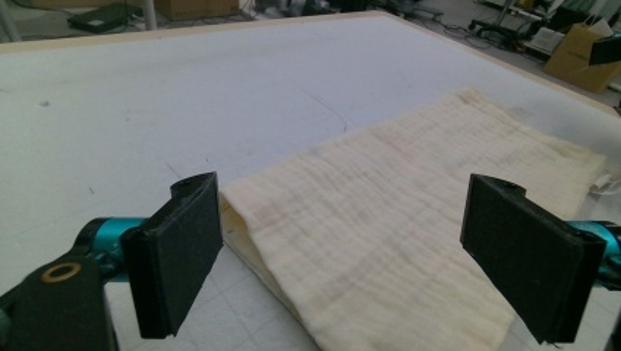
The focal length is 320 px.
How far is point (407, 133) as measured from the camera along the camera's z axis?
0.863ft

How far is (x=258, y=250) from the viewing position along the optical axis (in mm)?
151

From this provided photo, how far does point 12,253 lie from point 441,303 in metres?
0.202

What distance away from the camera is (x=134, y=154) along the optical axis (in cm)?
20.1

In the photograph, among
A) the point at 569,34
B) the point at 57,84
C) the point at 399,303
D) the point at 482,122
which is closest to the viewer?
the point at 399,303

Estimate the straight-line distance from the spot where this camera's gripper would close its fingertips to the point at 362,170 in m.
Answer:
0.107

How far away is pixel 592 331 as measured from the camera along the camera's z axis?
161 mm

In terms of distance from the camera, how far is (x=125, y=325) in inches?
5.00

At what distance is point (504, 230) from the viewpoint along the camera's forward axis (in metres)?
0.081

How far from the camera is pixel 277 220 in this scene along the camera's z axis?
16.5 centimetres

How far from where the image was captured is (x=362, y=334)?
0.463ft

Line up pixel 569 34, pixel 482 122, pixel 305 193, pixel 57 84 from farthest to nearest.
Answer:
pixel 569 34
pixel 482 122
pixel 57 84
pixel 305 193

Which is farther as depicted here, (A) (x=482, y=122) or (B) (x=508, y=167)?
(A) (x=482, y=122)

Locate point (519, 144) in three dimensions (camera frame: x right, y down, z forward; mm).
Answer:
(187, -28, 283)

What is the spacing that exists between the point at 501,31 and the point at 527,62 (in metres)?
0.488

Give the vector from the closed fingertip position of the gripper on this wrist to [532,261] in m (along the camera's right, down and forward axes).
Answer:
(0.041, 0.012, -0.042)

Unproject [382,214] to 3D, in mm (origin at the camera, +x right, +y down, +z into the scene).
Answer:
(44, 24, 196)

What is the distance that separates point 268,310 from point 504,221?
104 mm

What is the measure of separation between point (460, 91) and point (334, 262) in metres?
0.255

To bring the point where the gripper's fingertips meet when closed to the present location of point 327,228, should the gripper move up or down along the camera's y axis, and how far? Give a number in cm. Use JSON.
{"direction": "down", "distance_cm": 2.2}

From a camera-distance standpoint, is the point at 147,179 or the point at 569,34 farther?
the point at 569,34

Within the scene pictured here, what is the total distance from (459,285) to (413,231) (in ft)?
0.123

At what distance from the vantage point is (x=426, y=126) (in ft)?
0.909

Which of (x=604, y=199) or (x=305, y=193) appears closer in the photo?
(x=305, y=193)

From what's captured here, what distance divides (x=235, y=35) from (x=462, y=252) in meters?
0.336

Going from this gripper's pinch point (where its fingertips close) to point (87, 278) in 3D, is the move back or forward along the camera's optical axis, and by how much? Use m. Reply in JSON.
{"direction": "back", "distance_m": 0.057}

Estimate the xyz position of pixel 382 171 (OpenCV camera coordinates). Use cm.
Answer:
(5.0, -0.3, 22.3)
